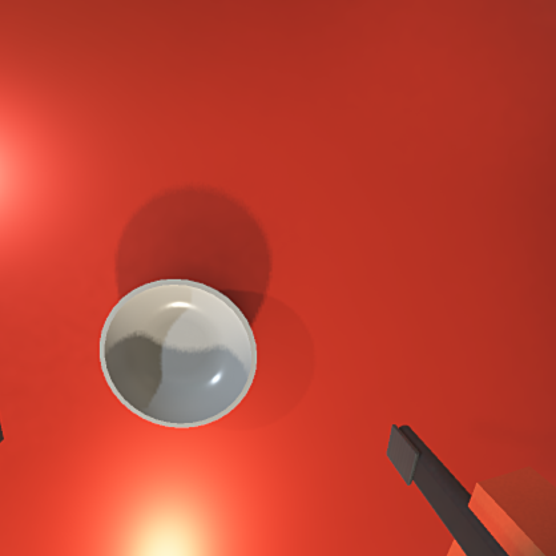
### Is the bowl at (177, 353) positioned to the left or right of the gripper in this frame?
left

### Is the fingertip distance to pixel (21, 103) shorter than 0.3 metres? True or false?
True

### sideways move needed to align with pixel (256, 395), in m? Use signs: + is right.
0.029

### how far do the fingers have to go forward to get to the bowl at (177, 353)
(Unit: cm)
13.9

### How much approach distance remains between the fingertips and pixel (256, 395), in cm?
14.5

